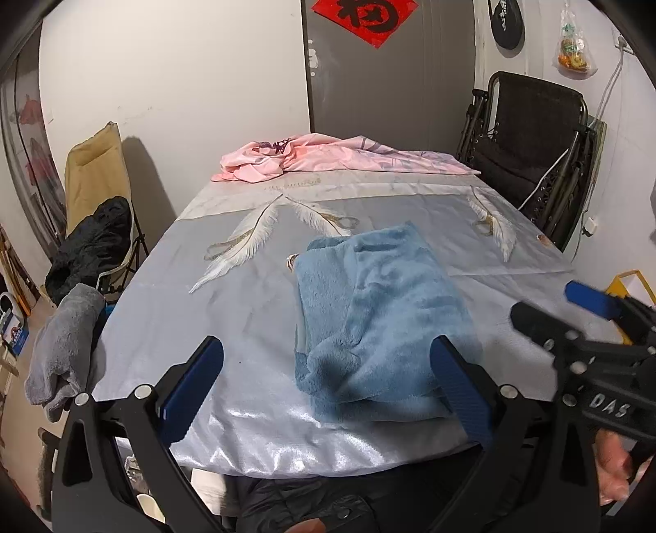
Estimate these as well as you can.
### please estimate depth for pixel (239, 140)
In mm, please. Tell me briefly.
The distance from the camera to pixel (239, 140) is 962 millimeters.

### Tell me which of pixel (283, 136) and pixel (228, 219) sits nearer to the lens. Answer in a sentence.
In this photo, of pixel (283, 136) and pixel (228, 219), the one closer to the camera is pixel (228, 219).

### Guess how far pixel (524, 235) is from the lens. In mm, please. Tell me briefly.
Along the camera's viewing axis, pixel (524, 235) is 476 millimeters out.

